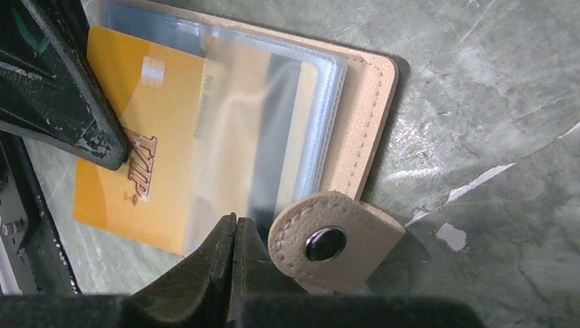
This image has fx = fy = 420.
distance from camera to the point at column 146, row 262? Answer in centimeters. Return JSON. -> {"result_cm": 21.5}
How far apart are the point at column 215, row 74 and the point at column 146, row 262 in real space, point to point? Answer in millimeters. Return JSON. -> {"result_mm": 120}
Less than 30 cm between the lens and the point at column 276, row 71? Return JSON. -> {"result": true}
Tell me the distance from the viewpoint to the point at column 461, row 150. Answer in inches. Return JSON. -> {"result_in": 4.2}
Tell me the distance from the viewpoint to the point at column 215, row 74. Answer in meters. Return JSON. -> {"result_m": 0.147}
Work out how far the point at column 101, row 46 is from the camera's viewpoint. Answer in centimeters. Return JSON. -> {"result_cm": 14.9}
